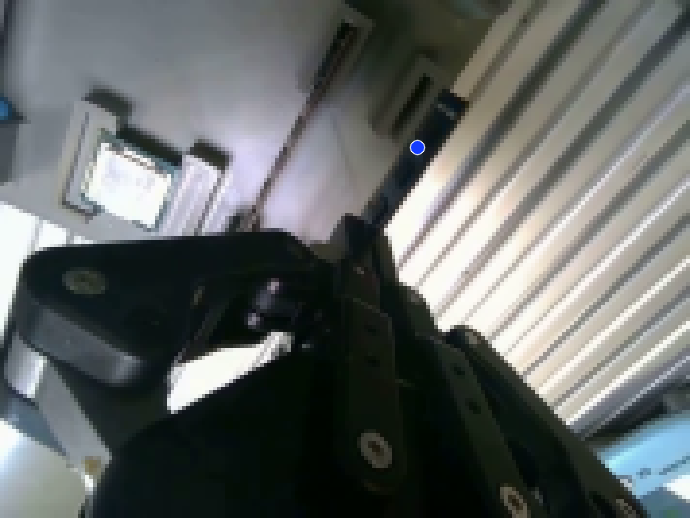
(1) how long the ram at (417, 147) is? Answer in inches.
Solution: approx. 2.0 inches
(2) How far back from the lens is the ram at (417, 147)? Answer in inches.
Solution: approx. 5.4 inches
